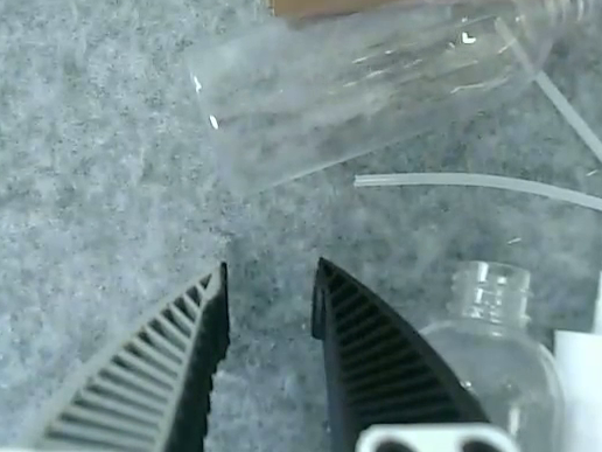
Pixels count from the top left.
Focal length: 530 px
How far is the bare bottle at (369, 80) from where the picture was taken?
In this image, the depth of the bare bottle at (369, 80) is roughly 16.1 cm.

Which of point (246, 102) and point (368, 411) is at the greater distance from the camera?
In terms of distance to the camera, between point (246, 102) and point (368, 411) the larger belongs to point (246, 102).

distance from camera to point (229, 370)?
The distance between the lens and point (229, 370) is 15.0 cm.

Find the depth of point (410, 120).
The range from the camera to point (410, 120) is 16.1 cm.

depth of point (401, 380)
In camera coordinates, point (401, 380) has a depth of 9.7 cm.

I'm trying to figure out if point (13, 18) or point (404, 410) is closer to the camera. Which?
Between point (13, 18) and point (404, 410), the one more in the foreground is point (404, 410).

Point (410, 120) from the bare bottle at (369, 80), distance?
The real-world distance between point (410, 120) and the bare bottle at (369, 80) is approximately 1.8 cm.

